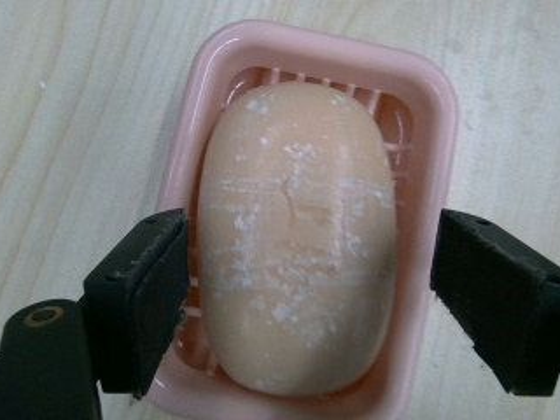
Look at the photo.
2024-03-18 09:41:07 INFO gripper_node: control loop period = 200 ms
Operator: From where the camera stands, is the spot at 331,193 or the spot at 513,389 closer?
Robot: spot at 513,389
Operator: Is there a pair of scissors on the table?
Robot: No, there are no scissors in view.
Operator: please estimate depth for the spot at 240,385
(Unit: millimetres)
Robot: 117
Operator: How much further from the camera does the spot at 503,174 appear to be than the spot at 357,324? (Unit: millimetres)
Robot: 48
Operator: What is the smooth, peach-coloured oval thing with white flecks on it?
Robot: It looks like a bar of soap.
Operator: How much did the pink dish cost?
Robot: Can't tell from the photo.
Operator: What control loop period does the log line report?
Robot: The log line reports a control loop period of 200 ms.
Operator: Which is the far one, the spot at 119,312 or the pink dish @ 431,86?
Robot: pink dish @ 431,86
